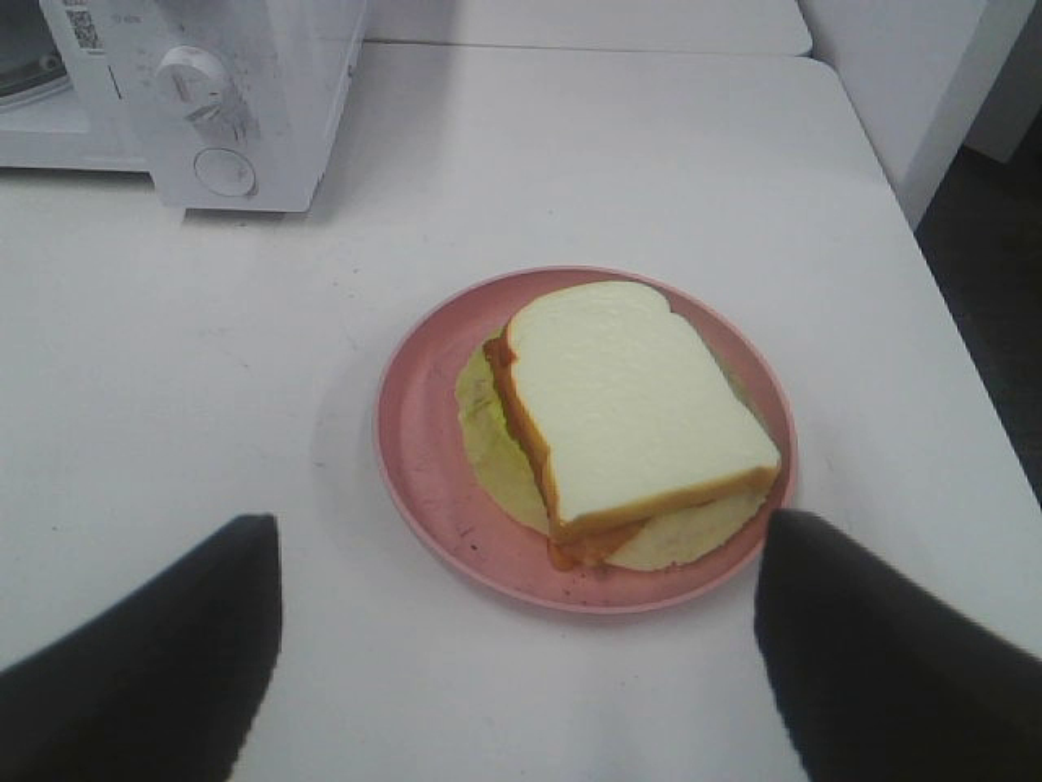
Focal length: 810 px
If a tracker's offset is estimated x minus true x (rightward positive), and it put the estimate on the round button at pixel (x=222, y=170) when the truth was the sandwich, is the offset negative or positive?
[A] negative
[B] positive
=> A
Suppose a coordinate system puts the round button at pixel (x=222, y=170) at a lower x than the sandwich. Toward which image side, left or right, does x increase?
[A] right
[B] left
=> A
